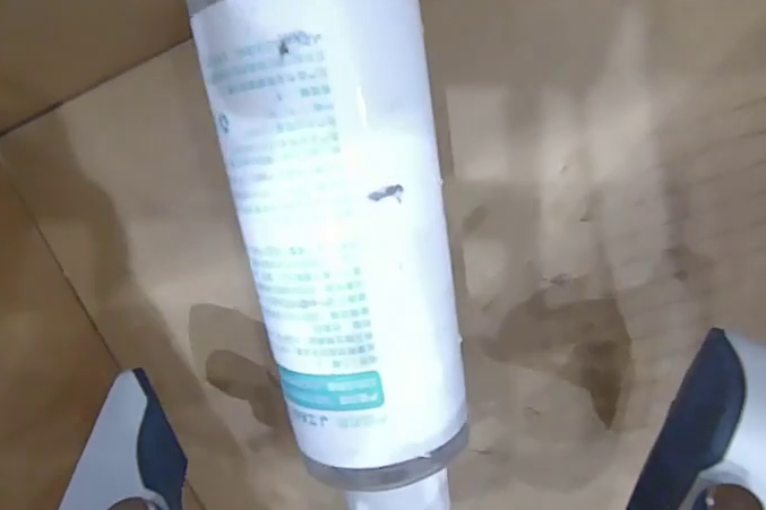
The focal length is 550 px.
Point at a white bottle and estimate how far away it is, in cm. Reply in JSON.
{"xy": [325, 204], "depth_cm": 9.8}
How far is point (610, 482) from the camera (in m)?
0.158
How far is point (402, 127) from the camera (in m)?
0.099
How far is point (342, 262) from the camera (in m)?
0.102
